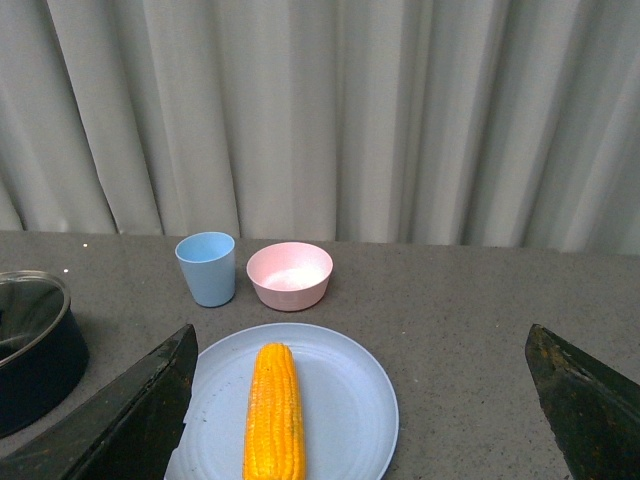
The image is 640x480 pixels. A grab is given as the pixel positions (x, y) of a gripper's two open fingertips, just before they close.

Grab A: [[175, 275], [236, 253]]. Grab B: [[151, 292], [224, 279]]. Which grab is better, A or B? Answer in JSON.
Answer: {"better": "A", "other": "finger_hits_object"}

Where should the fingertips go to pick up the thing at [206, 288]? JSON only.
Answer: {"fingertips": [[174, 269], [241, 257]]}

